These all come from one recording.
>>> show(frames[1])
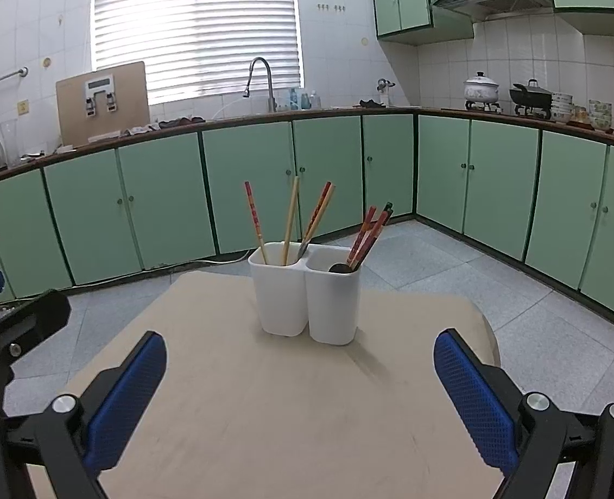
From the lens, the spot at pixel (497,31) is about 5.4 feet away.
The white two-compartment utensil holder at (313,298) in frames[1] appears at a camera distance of 1.4 feet.
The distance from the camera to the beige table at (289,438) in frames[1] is 1.1 feet.
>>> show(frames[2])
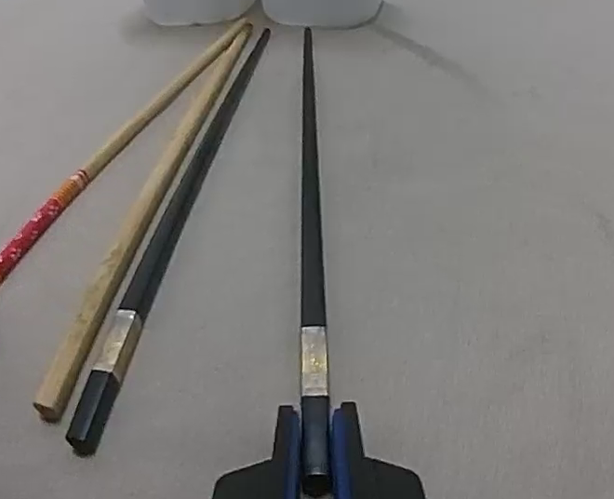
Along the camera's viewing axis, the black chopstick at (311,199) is 0.6 feet out.
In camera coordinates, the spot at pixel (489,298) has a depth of 0.5 feet.
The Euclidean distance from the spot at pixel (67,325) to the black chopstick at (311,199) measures 0.3 feet.
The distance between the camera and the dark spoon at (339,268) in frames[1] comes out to 1.4 feet.
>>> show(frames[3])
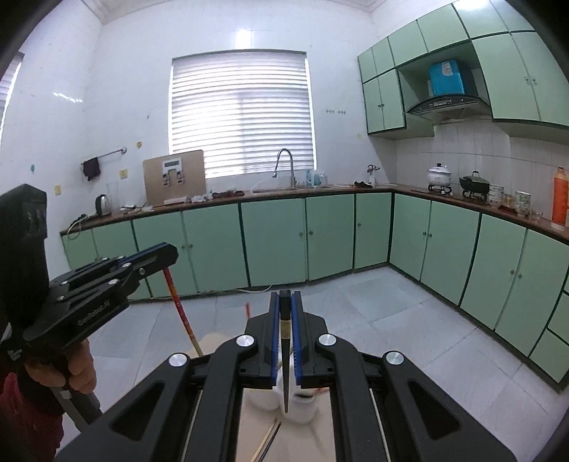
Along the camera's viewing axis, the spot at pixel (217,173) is 6.5 feet out.
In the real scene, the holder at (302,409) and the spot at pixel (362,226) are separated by 5.7 feet, point to point.
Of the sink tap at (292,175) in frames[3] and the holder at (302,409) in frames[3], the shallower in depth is the holder.
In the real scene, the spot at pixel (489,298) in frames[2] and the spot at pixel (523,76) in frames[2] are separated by 0.5 feet, point to point.
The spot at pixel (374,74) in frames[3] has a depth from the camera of 5.6 feet.
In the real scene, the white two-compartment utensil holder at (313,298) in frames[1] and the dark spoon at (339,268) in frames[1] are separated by 0.2 feet, point to point.
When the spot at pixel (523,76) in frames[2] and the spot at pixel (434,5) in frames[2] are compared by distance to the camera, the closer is the spot at pixel (523,76) in frames[2].
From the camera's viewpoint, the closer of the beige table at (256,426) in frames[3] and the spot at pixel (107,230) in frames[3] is the beige table at (256,426) in frames[3].
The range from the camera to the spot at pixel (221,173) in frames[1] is 5.5 feet.
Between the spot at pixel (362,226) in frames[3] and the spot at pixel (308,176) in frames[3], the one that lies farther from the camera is the spot at pixel (308,176) in frames[3].
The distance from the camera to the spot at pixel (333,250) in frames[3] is 6.0 feet.
